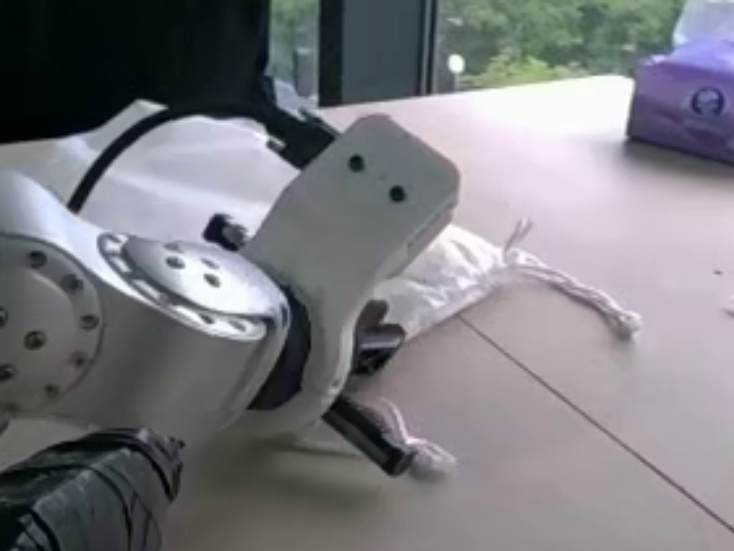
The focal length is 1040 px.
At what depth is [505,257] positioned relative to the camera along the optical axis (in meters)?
0.552

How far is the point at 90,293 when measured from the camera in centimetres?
25.7

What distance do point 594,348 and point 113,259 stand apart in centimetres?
26.4

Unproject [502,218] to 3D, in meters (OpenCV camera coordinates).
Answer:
(0.082, -0.033, 0.614)

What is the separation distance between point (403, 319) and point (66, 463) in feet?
1.254

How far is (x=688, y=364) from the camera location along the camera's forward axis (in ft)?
1.504

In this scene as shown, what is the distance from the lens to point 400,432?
0.391m

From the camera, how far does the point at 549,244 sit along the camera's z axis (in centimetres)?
57.7

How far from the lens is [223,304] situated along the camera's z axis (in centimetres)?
28.7

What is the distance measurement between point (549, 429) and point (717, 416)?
0.244 feet

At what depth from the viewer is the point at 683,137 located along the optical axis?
2.385 ft

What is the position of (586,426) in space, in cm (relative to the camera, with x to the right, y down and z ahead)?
(8.9, 6.1, 40.6)

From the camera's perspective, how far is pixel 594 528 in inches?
13.62

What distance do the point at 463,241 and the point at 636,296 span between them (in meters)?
0.094

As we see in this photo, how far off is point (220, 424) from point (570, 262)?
0.296m

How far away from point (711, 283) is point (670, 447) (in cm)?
16.6

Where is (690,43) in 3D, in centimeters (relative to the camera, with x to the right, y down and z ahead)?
(23.5, -16.7, 74.6)

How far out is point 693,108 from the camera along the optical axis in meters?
0.719
